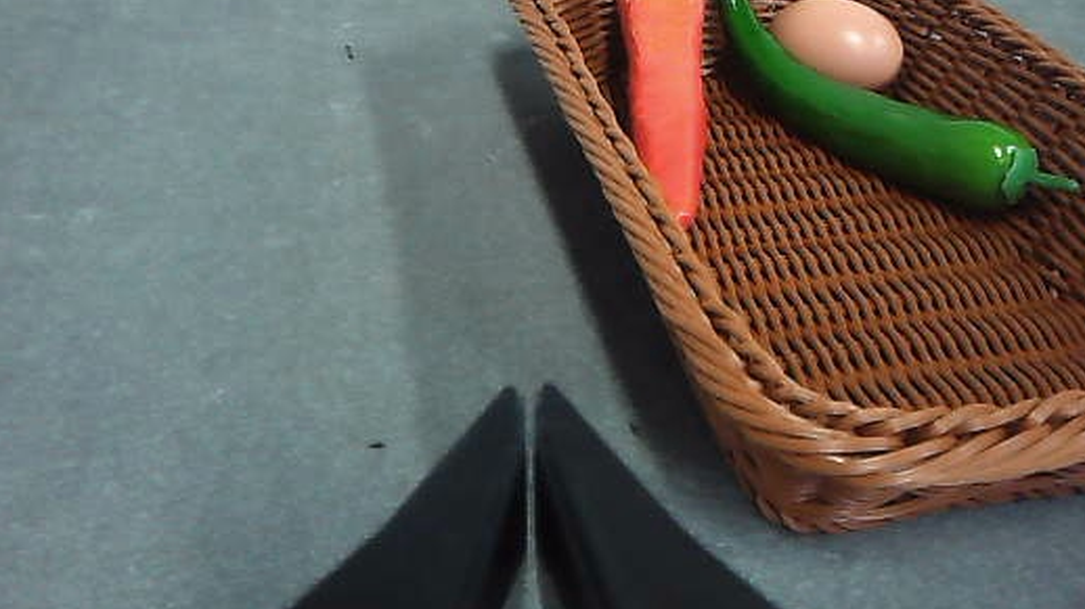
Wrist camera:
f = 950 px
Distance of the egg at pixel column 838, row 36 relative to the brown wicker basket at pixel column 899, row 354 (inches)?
6.5 inches or so.
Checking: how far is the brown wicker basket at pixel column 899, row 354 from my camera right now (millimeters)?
Approximately 296 millimeters.
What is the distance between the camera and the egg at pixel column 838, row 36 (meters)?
Depth: 0.411 meters.
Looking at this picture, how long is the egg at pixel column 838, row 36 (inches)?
Approximately 2.2 inches.
